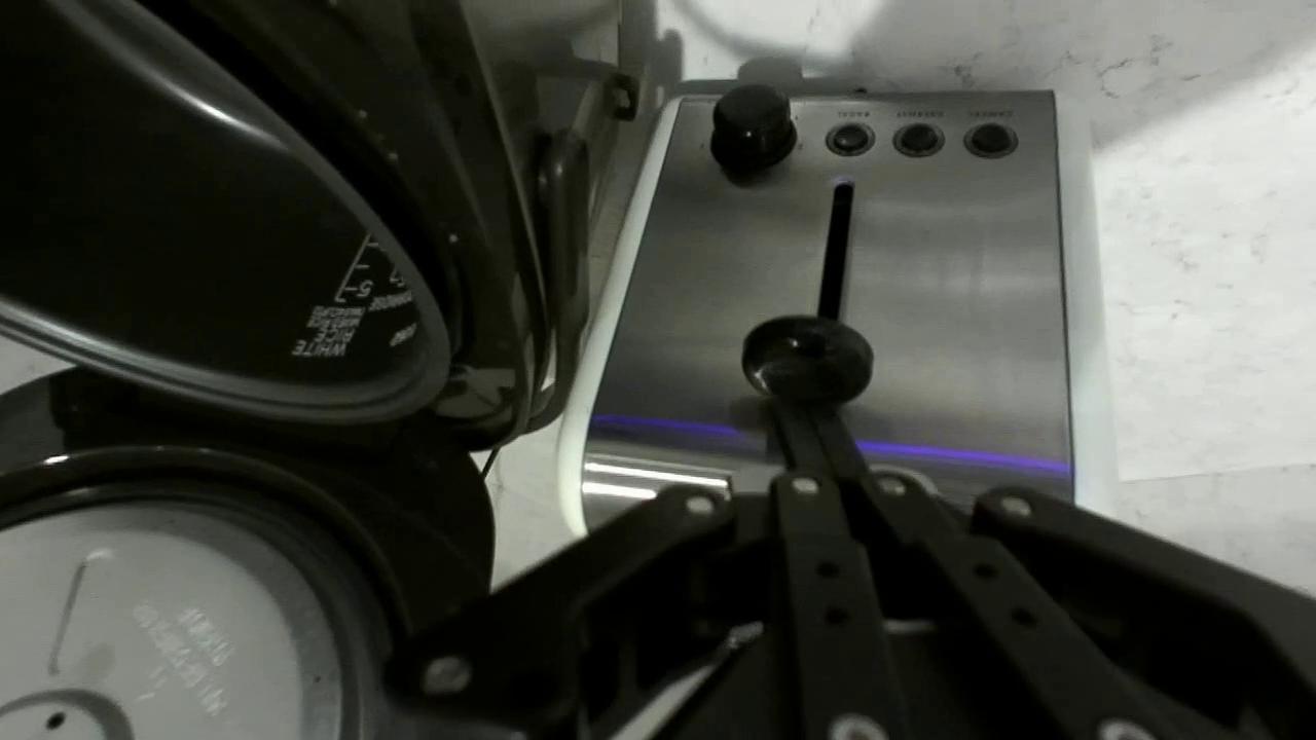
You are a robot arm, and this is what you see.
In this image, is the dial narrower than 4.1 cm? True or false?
true
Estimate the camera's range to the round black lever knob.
18.6 cm
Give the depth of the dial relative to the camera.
25.4 cm
